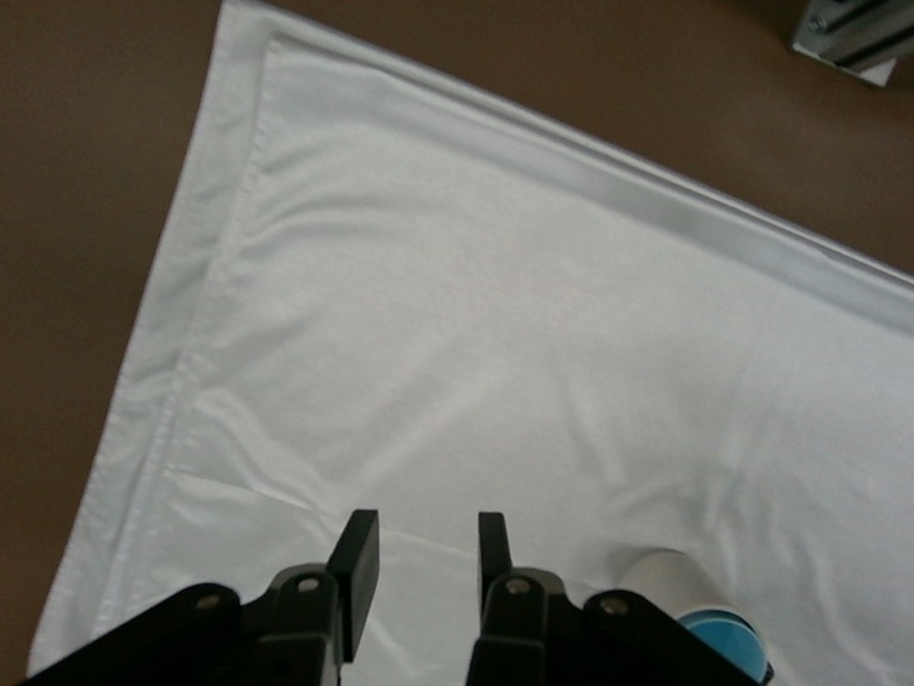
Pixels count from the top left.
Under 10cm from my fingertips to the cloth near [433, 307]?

No

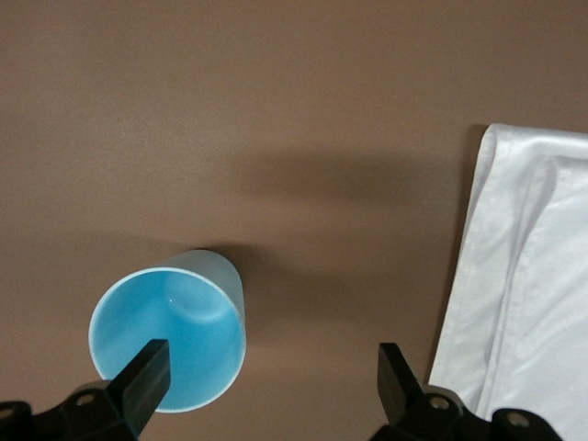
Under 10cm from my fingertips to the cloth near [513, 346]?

No

